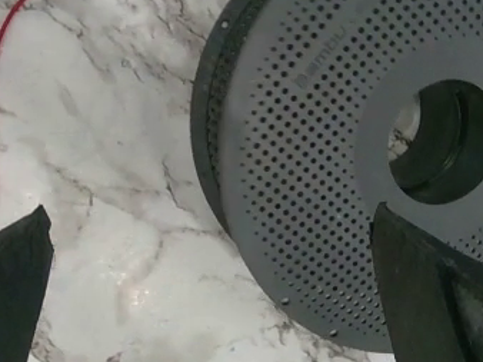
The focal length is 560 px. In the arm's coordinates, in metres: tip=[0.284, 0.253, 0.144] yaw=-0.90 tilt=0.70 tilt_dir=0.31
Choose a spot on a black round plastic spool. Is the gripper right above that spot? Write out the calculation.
Black round plastic spool: at (459, 5)
Where the gripper would land: (143, 133)
Offset right in the picture ≈ 0.119 m
Offset up in the picture ≈ 0.058 m
Picture right, in the arm's axes = (cos(yaw), sin(yaw)) = (cos(-0.90), sin(-0.90)) = (0.622, -0.783)
Picture up, in the arm's axes = (-sin(yaw), cos(yaw)) = (0.783, 0.622)
Move = offset right · picture right + offset up · picture up = 0.119 · (0.622, -0.783) + 0.058 · (0.783, 0.622) = (0.119, -0.057) m
Goal = tip + move = (0.284, 0.253) + (0.119, -0.057) = (0.403, 0.196) m
Distance to move = √(0.119² + (-0.057)²) = 0.132 m
Lined up (within 0.02 m)? 0.132 ≥ 0.02, so no
